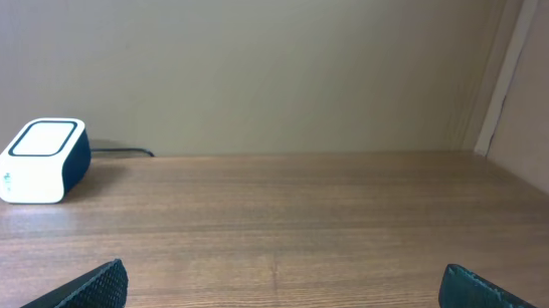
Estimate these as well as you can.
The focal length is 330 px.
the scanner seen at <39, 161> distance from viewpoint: 45.1 centimetres
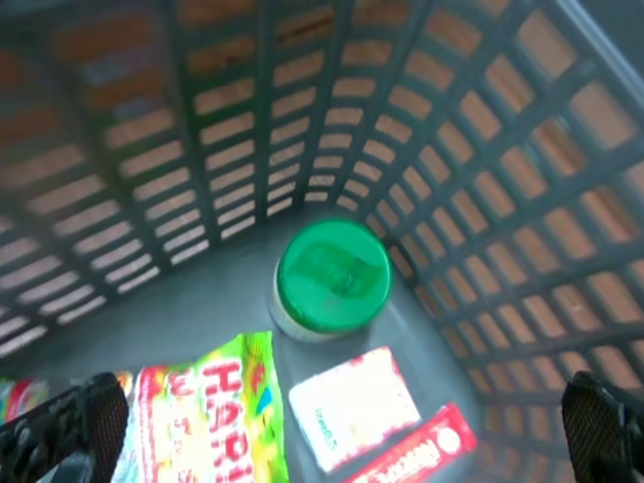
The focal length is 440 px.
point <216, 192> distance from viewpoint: 24.9 centimetres
